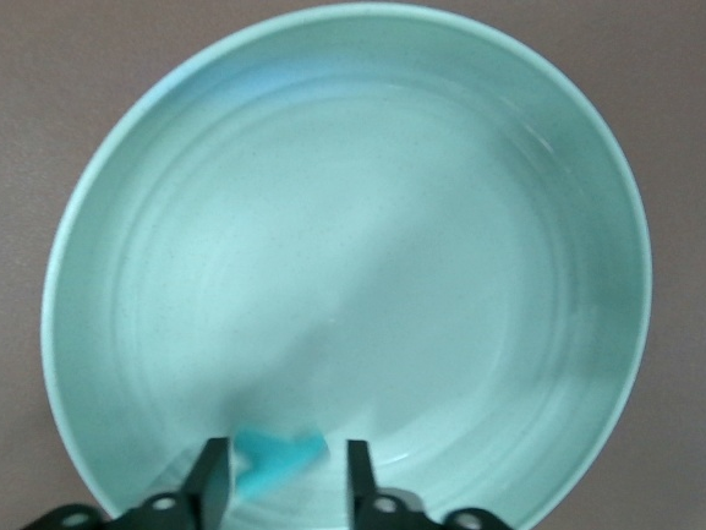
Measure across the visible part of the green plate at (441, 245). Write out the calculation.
Real size ≈ 19.1 cm
Opposite edges: (45, 372), (642, 209)
Size in the image = √((642 − 45)² + (372 − 209)²) = 619 px
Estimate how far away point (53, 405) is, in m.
0.13
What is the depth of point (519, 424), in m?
0.19
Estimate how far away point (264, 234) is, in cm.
15.6
